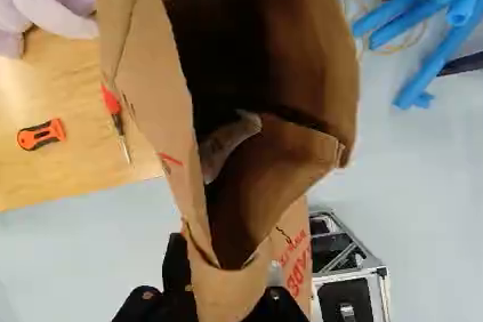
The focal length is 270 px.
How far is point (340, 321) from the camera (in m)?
0.774
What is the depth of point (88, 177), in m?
0.600
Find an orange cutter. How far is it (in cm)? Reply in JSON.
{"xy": [42, 134], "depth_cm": 57.5}
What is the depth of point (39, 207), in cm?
143.7
